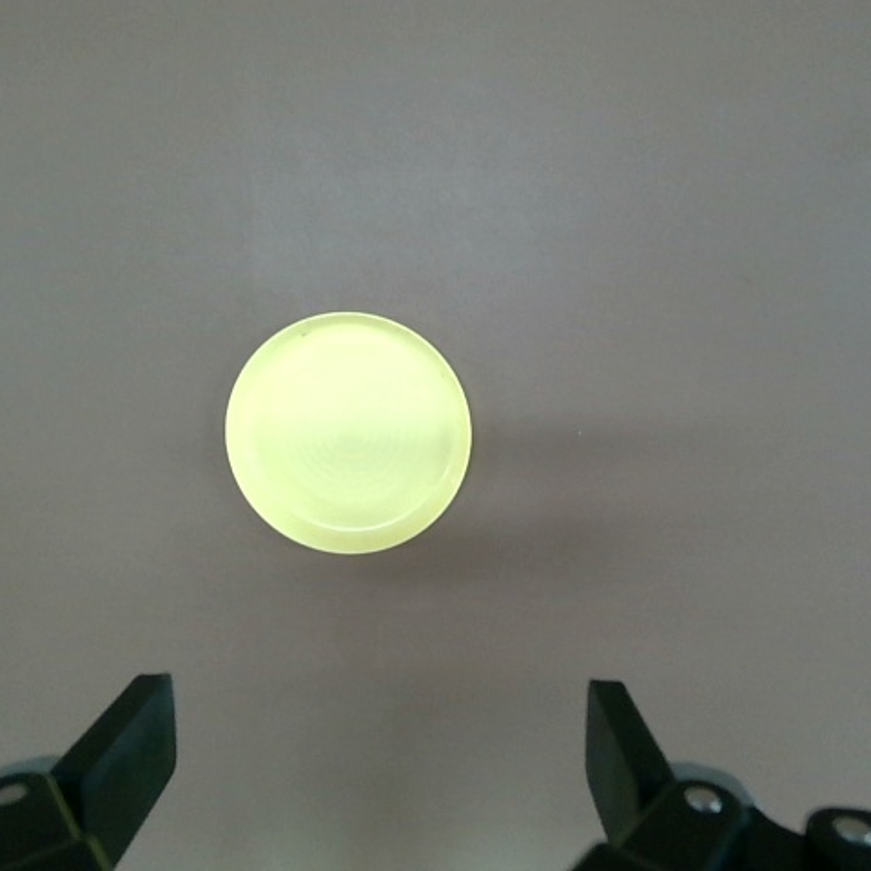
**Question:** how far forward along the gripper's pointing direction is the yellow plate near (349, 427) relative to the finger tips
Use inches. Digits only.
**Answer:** 15.3

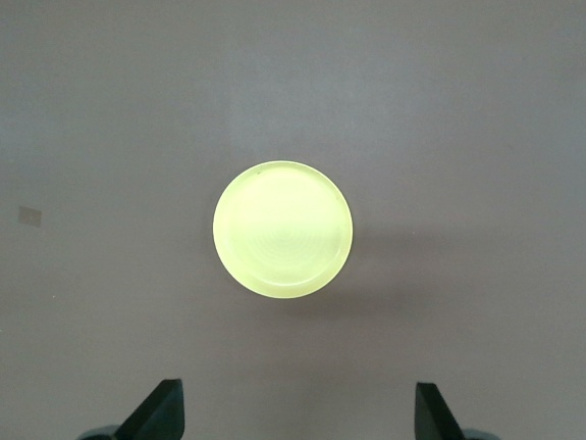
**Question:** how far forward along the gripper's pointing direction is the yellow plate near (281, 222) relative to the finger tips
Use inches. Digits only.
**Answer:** 15.1

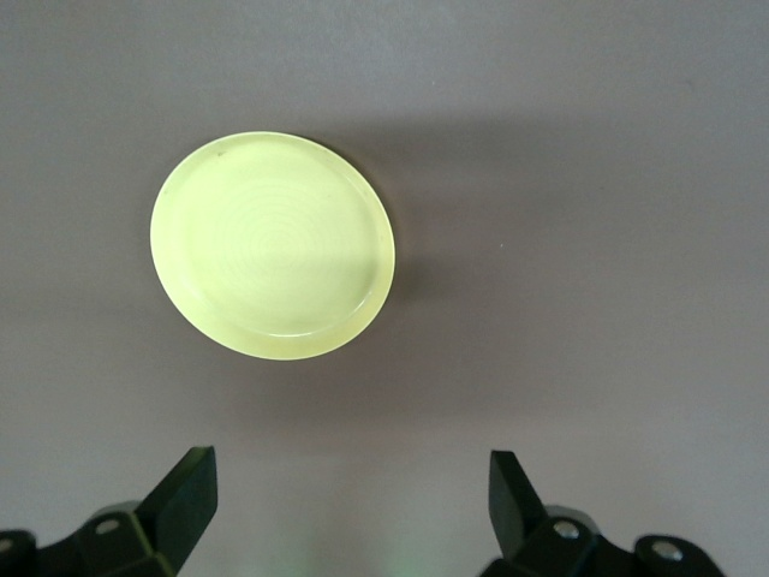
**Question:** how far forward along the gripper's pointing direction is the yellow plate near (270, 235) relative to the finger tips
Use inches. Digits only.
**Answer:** 8.4

